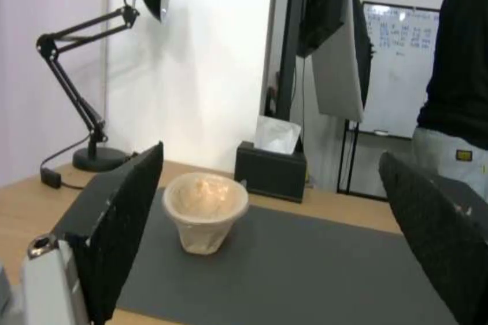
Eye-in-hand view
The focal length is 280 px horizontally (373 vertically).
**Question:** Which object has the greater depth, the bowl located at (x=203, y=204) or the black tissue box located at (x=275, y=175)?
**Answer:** the black tissue box

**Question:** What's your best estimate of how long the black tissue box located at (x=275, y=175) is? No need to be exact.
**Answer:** 19 centimeters

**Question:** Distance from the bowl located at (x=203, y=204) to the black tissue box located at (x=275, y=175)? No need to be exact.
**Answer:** 27 centimeters

